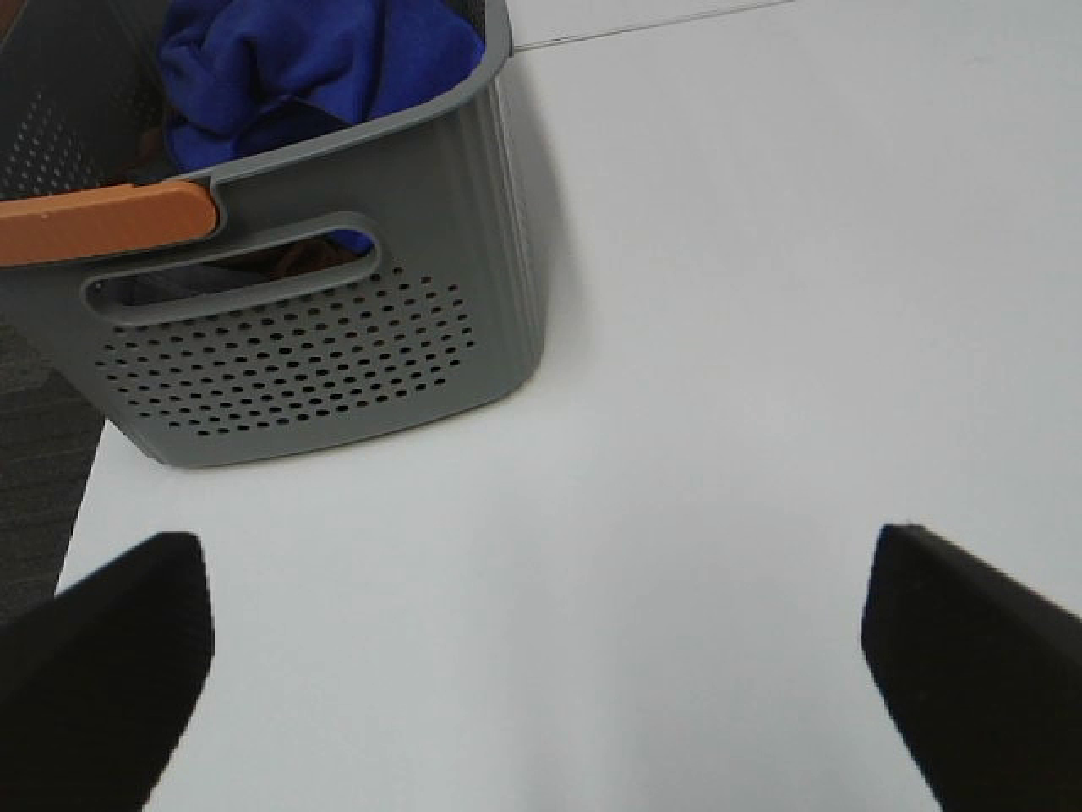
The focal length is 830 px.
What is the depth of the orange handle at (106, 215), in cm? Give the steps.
Physical size ~ 2.4 cm
Edges: (103, 188), (111, 254)
Size in the image = sqrt((111 - 103)**2 + (254 - 188)**2) = 66 px
Depth = focal length * physical size / size in the image = 830 * 2.4 / 66 = 30.2 cm
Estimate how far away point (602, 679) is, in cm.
35.3
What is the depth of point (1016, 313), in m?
0.45
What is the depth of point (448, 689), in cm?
36.0
